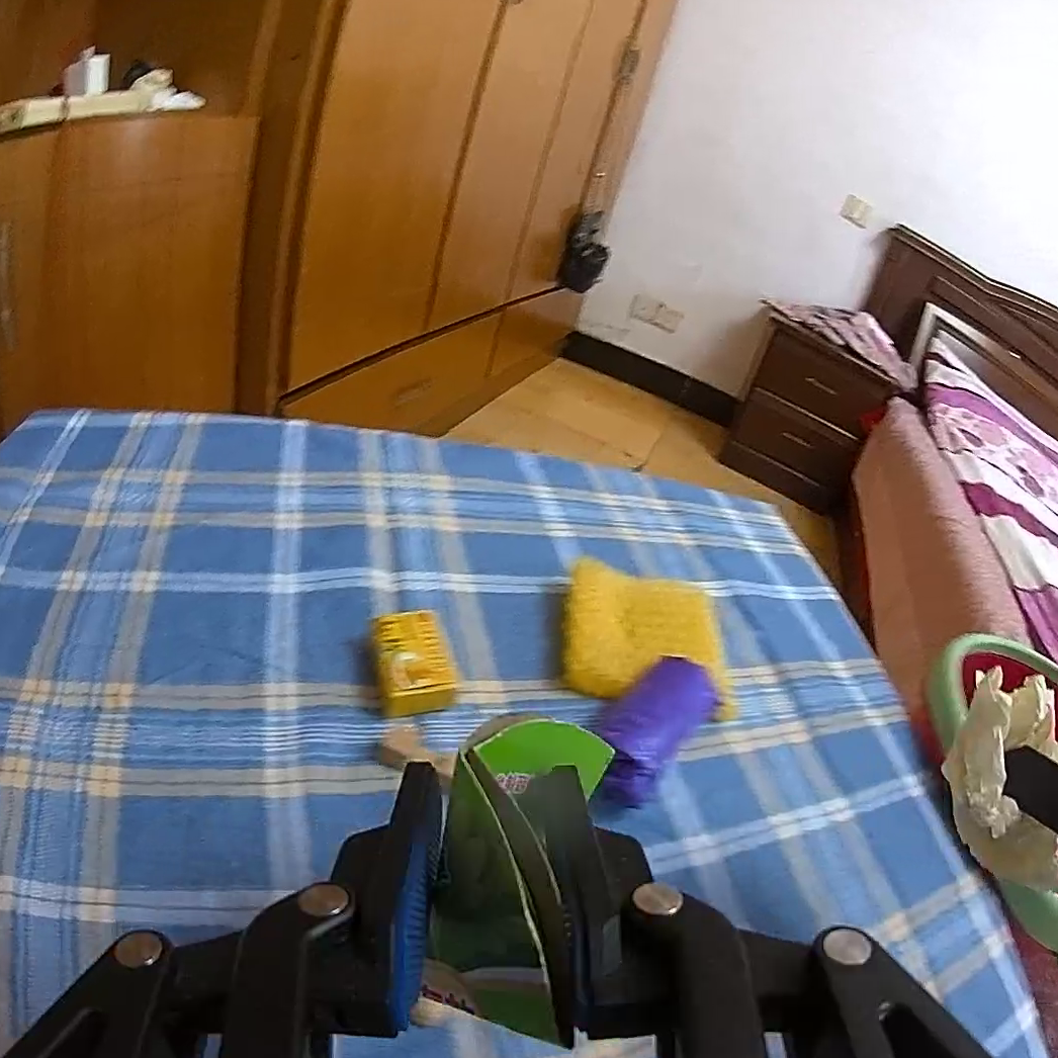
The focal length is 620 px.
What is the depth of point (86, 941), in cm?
14.2
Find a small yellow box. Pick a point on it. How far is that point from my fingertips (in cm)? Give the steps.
Where the fingertips would meet: at (498, 784), depth ≈ 13.1 cm
Small yellow box: at (414, 663), depth ≈ 23.6 cm
Forward = object depth - fingertip depth = 23.6 - 13.1 = 10.5 cm
Right of the fingertips ≈ -3.2 cm
Down from the fingertips ≈ -1.9 cm
Distance = √(forward² + right² + down²) = √(10.5² + (-3.2)² + (-1.9)²) = 11.1 cm
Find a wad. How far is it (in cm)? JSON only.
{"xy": [1003, 774], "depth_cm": 13.9}
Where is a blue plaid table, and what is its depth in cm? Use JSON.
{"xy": [103, 612], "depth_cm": 23.2}
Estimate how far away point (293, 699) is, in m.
0.230
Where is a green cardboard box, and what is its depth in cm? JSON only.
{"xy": [508, 865], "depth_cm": 9.3}
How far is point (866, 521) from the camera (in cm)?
138.5
